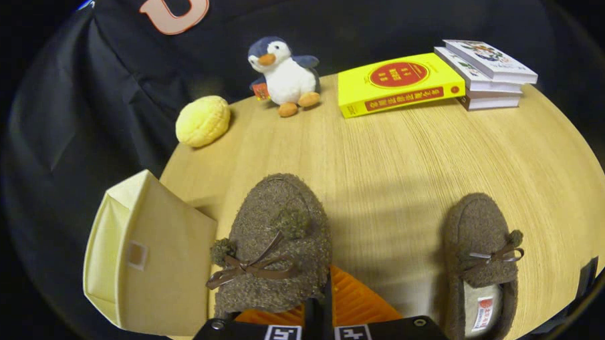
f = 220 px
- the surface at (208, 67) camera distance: 67.2 cm
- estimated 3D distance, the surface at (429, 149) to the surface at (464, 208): 14.6 cm
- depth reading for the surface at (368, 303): 8.7 cm
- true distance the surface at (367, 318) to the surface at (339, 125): 39.0 cm
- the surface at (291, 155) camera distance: 41.5 cm
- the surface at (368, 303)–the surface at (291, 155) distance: 35.0 cm
